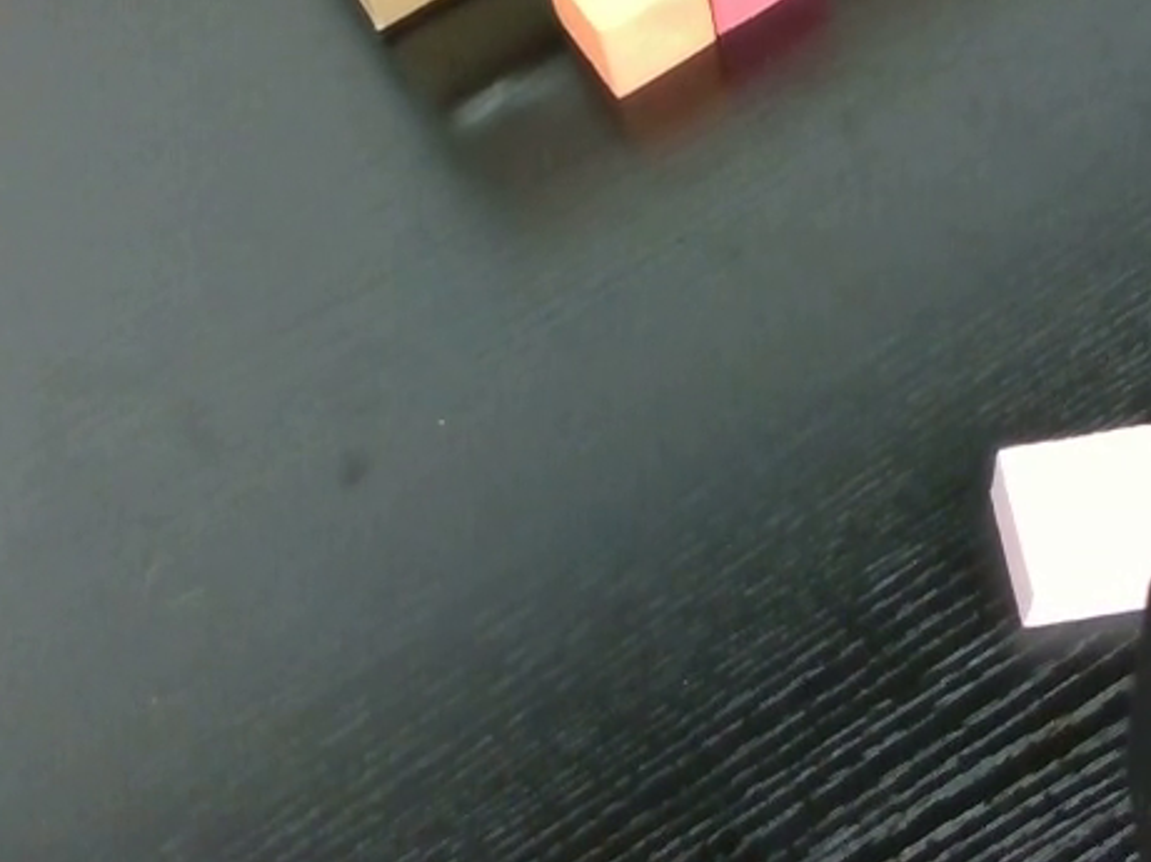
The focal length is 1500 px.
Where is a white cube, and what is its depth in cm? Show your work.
Location: (1089, 525)
Opposite edges: (1075, 436), (1109, 625)
Apparent size = √((1109 - 1075)² + (625 - 436)²) = 192 px
Real size ≈ 4.8 cm
Depth = focal length · real size / apparent size = 1500 · 4.8 / 192 = 37.5 cm
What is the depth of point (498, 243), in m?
0.433
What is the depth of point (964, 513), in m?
0.380
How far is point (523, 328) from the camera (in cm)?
42.0
